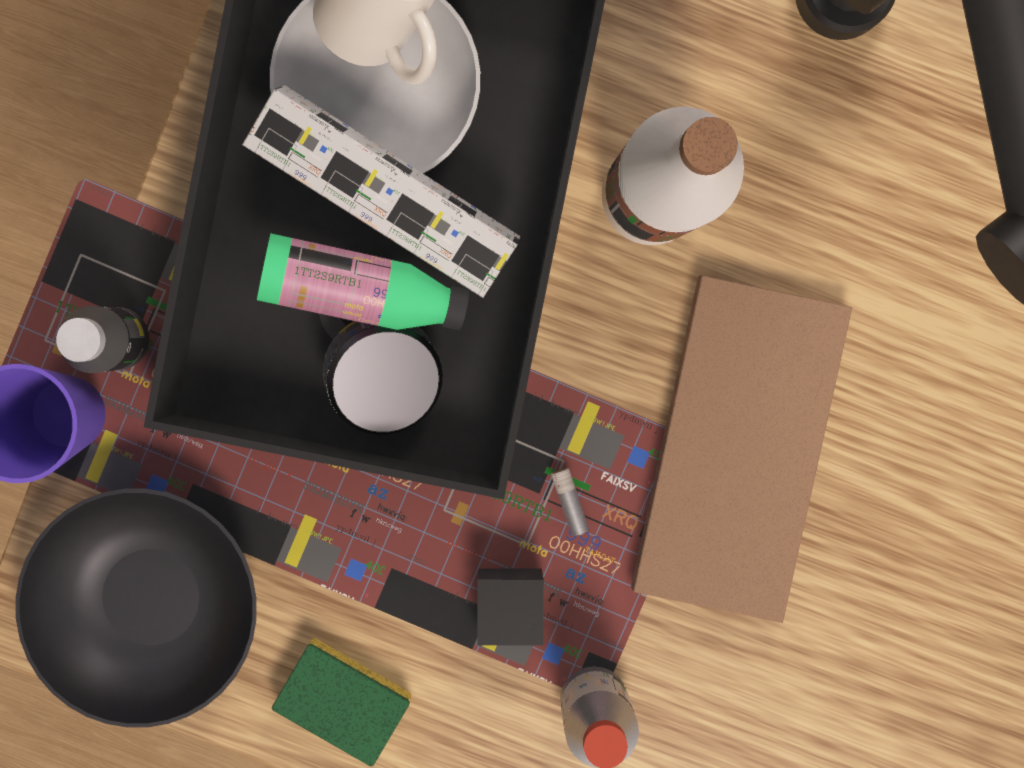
The estimated depth of the battery at [570, 501] from the camera is 107.5 cm.
The can at [382, 377] is at a depth of 103.2 cm.
When the spot at pixel [70, 131] and the spot at pixel [946, 3] are compared by distance to the camera, the closer is the spot at pixel [946, 3].
The depth at the bowl at [136, 608] is 108.6 cm.
The distance from the can at [382, 377] to the box at [741, 448] is 27.2 cm.
